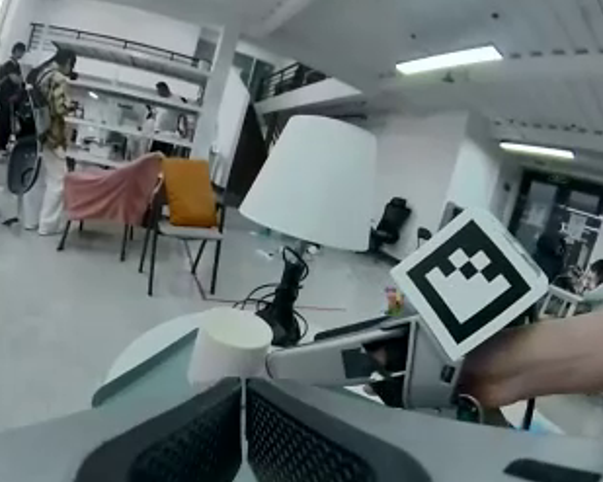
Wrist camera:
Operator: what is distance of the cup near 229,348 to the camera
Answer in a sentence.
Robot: Its depth is about 0.28 m.
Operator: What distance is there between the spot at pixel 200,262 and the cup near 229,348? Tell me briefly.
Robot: Approximately 2.26 m.
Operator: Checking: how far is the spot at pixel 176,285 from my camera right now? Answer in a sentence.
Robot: It's 1.88 m away.
